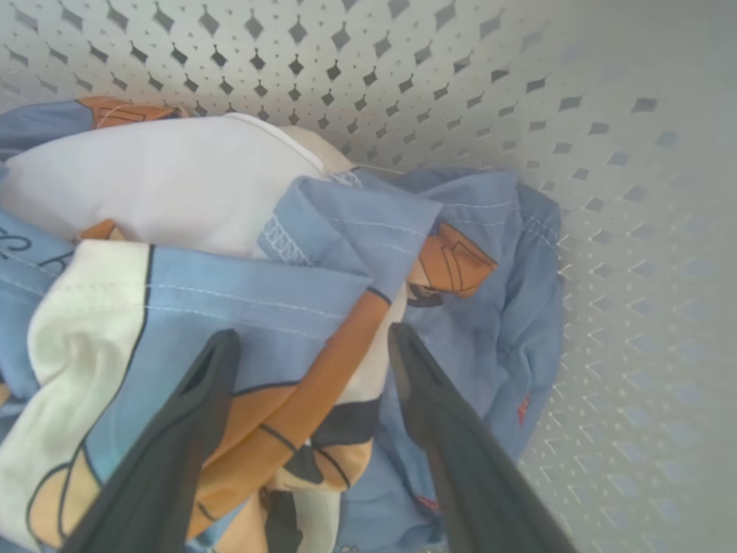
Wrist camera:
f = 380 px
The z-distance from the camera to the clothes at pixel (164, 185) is 9.4 centimetres.
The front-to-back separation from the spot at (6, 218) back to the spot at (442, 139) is 3.8 centimetres.
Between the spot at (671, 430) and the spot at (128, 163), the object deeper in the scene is the spot at (671, 430).
